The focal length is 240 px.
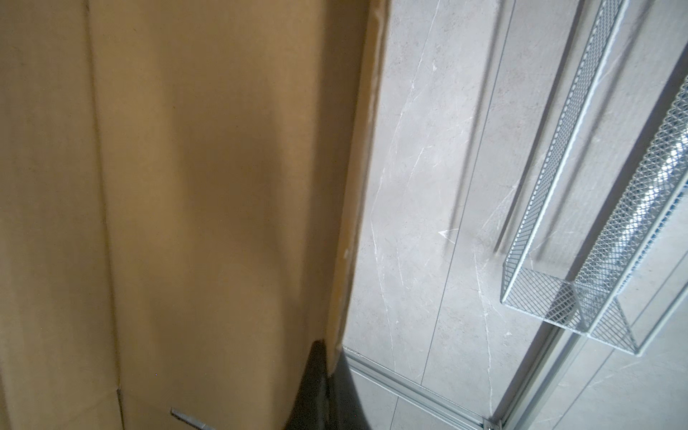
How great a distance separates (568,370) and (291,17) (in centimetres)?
64.1

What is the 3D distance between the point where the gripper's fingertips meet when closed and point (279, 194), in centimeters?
6.6

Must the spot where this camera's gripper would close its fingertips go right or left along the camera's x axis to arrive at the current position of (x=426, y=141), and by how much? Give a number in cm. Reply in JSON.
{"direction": "right", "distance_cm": 16.2}

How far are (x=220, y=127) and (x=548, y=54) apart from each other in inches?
15.61

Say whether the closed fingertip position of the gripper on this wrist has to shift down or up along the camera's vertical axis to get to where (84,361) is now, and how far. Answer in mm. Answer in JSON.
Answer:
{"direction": "down", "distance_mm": 40}

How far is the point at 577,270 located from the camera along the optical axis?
0.364 m

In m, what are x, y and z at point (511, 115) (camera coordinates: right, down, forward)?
(0.254, -0.130, 0.334)

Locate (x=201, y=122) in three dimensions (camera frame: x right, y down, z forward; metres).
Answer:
(-0.062, -0.043, 0.118)

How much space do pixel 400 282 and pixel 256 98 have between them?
1.658ft

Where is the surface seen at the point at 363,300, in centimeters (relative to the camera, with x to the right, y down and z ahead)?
(8.7, 20.2, 61.2)

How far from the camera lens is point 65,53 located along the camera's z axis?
0.125m

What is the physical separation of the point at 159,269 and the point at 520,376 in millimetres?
652

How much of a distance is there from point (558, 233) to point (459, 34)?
1.005ft

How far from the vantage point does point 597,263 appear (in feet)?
1.081

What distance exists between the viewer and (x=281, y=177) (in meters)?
0.111

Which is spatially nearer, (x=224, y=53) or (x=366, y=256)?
(x=224, y=53)

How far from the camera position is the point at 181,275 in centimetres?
14.3

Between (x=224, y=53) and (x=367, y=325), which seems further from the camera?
(x=367, y=325)

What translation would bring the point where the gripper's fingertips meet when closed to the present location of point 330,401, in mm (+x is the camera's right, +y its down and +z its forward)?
(2, -2, -26)

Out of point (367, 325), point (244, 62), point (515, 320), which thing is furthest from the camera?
point (367, 325)

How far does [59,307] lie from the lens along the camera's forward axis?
0.473 feet

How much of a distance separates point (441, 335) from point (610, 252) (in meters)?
0.324

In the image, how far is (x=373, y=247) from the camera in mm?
532

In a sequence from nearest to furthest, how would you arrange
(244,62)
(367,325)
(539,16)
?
(244,62), (539,16), (367,325)

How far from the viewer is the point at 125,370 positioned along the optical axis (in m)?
0.179

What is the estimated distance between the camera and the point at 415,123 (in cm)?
39.6

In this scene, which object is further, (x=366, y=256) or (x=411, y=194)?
(x=366, y=256)
